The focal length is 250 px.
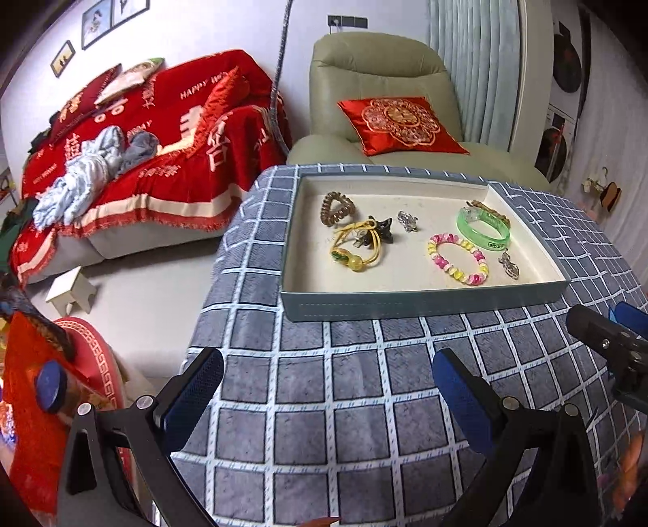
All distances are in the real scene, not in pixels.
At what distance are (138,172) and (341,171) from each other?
0.973 m

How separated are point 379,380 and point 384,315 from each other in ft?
0.168

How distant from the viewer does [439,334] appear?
182mm

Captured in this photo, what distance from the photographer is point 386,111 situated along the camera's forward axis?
79.8 centimetres

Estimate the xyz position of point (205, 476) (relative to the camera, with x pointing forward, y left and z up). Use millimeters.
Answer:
(108, 79, -129)

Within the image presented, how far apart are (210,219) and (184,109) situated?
840mm

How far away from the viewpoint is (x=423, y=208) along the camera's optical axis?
1.011 ft

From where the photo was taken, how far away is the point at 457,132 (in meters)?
1.027

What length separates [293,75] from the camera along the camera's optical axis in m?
1.128

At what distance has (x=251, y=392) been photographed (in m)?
0.156

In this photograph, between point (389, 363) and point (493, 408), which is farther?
point (389, 363)

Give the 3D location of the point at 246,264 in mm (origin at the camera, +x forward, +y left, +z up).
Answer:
(239, 80, 13)

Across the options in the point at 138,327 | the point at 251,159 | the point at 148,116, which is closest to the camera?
the point at 251,159

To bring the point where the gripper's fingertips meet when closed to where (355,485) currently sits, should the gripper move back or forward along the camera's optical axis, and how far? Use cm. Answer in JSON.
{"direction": "back", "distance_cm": 2.0}

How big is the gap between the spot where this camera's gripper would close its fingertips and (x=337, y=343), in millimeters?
54

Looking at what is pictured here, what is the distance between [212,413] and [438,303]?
185mm

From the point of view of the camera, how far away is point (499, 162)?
72.5 cm

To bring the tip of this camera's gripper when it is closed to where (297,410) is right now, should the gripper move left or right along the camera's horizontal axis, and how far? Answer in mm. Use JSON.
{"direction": "left", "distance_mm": 19}

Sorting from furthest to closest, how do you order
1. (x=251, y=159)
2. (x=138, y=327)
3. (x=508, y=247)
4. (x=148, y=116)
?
(x=148, y=116)
(x=138, y=327)
(x=251, y=159)
(x=508, y=247)

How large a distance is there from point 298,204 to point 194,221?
72.2cm

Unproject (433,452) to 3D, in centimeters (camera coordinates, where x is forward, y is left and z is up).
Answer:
(11.9, -6.8, -11.1)

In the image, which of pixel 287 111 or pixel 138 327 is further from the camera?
pixel 287 111

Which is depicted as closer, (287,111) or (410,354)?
(410,354)

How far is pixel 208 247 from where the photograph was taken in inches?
44.87

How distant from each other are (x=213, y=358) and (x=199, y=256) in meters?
1.160

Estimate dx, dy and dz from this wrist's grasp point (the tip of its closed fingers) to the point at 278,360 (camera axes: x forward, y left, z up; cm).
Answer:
(4.5, 3.6, -2.6)

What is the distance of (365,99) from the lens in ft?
2.798
